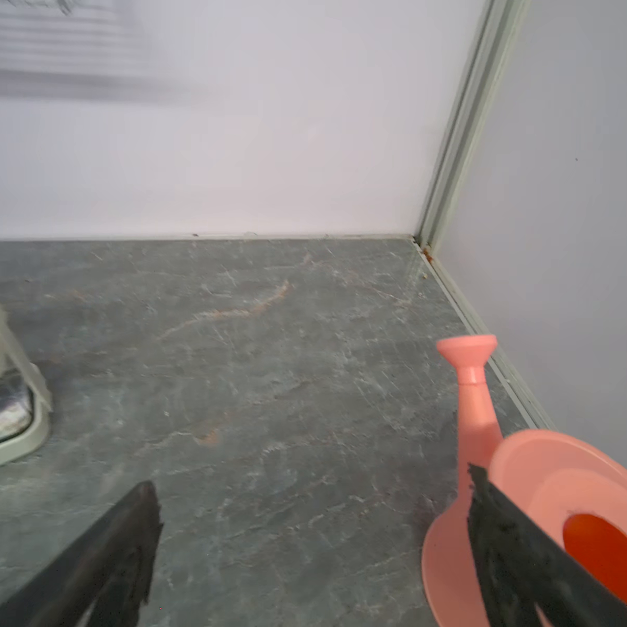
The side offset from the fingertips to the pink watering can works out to 0.140 metres to the right.
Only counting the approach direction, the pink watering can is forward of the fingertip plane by 0.061 metres.
